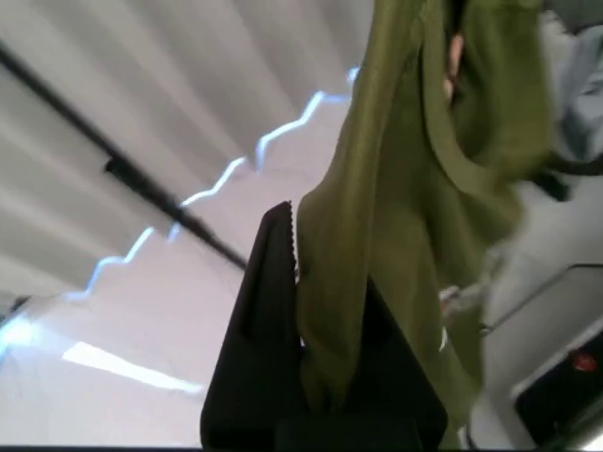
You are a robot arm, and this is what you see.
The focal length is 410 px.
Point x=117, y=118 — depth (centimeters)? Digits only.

115.0

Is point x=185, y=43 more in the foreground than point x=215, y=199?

Yes

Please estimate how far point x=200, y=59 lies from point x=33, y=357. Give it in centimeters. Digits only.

125.6

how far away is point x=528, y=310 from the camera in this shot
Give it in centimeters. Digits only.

76.8

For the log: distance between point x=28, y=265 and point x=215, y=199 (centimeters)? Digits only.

68.6

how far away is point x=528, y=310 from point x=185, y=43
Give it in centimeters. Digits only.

104.2

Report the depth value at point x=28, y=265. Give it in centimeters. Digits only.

131.0

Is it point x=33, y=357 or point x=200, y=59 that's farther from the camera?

point x=33, y=357

